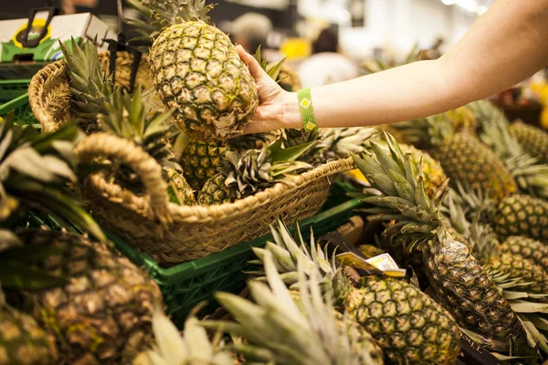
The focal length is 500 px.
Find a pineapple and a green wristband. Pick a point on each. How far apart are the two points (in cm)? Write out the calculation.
Pineapple: at (437, 247), depth ≈ 69.0 cm
Green wristband: at (306, 109), depth ≈ 66.2 cm
Offset in the image plane ≈ 26.0 cm
Depth offset = 69.0 − 66.2 = 2.8 cm
Distance = √(offset in the image plane² + depth offset²) = √(26.0² + 2.8²) = 26.2 cm
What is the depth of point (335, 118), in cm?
66.4
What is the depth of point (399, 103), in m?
0.657
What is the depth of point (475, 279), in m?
0.666
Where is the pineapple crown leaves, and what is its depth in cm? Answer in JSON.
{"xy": [401, 194], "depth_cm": 69.7}
